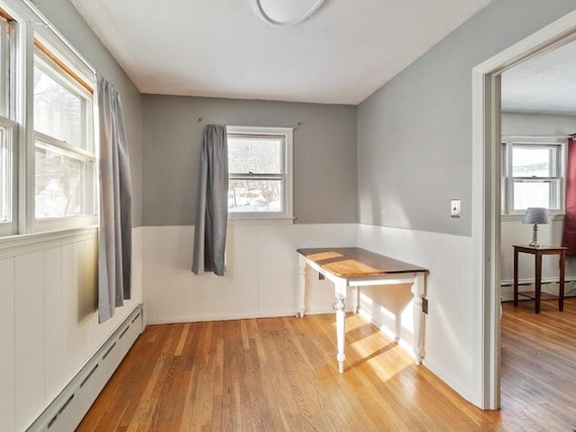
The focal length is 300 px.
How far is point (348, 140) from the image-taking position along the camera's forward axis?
3392 millimetres

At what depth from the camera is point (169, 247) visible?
303cm

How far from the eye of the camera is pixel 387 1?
5.47 feet

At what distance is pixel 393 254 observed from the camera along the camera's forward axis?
2688 mm

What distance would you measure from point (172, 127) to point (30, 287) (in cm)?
211

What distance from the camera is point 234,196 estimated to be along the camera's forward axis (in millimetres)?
3175

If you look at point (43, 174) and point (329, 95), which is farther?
point (329, 95)

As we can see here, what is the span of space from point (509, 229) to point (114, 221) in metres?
4.35

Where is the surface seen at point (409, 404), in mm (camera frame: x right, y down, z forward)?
(722, 1122, 1797)

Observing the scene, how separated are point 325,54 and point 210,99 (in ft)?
4.51

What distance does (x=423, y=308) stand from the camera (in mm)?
2302

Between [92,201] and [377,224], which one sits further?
[377,224]

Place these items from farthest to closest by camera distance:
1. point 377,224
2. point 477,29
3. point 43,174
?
point 377,224
point 477,29
point 43,174

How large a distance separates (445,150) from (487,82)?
454mm

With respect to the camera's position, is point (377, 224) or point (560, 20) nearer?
point (560, 20)

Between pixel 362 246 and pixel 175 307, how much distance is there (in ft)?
6.83

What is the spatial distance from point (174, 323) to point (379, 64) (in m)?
3.05

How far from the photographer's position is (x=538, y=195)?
13.1 feet

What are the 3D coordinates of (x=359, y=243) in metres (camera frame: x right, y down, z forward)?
(0.80, 0.31, 3.37)

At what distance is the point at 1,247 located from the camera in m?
1.09

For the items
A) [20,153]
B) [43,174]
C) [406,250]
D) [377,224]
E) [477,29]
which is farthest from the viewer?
[377,224]

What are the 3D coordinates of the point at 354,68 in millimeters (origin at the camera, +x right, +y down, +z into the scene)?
(551, -1226, 2492)

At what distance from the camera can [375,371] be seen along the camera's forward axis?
2.15 metres
